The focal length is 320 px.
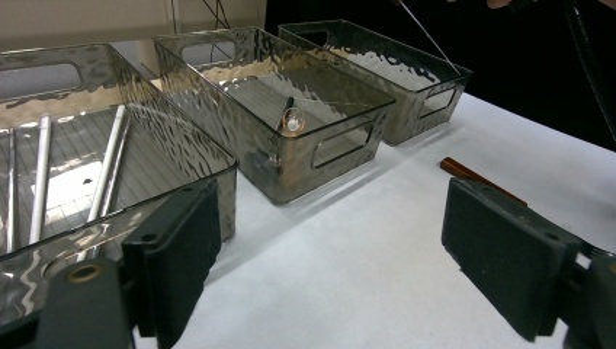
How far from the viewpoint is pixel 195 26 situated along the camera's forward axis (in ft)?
3.096

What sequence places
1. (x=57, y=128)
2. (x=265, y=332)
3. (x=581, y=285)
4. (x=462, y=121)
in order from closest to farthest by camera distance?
(x=581, y=285) → (x=265, y=332) → (x=57, y=128) → (x=462, y=121)

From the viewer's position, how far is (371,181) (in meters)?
0.344

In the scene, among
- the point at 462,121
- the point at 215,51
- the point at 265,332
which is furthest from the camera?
the point at 462,121

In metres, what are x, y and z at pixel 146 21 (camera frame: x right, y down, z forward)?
(-0.427, -0.405, 0.825)

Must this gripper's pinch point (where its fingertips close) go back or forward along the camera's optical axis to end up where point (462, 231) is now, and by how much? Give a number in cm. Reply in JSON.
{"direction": "back", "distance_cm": 2.2}

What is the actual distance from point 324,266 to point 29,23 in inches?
32.27

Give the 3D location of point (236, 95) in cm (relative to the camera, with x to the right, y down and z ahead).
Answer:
(-10.3, -11.5, 45.4)

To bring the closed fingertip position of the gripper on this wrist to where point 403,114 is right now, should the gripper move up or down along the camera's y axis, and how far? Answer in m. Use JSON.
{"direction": "up", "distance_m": 0.080}

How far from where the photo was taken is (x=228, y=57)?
1.515 feet

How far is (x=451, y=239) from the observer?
9.6cm

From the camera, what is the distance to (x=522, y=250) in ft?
0.233

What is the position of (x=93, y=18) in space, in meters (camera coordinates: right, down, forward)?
(-0.505, -0.369, 0.737)

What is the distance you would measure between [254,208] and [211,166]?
0.060m

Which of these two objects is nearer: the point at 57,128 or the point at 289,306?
the point at 289,306

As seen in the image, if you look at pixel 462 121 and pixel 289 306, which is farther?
pixel 462 121

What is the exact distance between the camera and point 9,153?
0.976ft

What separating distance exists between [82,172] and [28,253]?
16.9 cm

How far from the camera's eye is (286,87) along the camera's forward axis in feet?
1.505

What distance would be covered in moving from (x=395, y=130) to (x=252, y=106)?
0.194 m

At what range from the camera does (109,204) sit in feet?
0.867

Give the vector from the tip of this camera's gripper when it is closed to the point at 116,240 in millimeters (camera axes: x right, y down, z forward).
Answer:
(-117, 30, 64)

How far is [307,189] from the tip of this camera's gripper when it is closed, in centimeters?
19.4

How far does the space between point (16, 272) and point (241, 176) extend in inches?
7.56

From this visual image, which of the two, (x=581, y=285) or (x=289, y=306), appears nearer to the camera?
(x=581, y=285)

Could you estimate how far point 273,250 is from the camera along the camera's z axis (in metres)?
0.257

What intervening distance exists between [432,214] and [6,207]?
0.371 m
